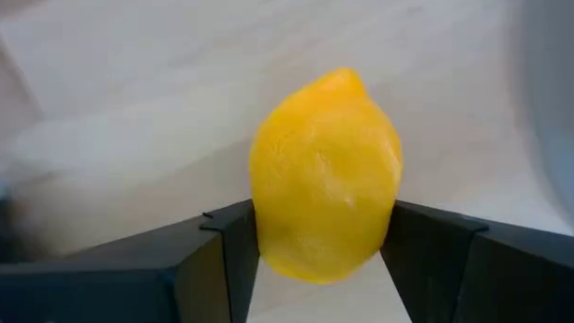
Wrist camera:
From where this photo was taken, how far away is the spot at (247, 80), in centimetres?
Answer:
approx. 14.5 centimetres
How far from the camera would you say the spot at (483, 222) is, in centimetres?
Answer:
approx. 6.8 centimetres
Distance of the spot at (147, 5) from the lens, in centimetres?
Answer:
approx. 13.7 centimetres
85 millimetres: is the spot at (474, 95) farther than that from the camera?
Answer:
yes
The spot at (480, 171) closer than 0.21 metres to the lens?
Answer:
yes
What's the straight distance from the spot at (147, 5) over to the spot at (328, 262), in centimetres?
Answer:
approx. 13.5 centimetres
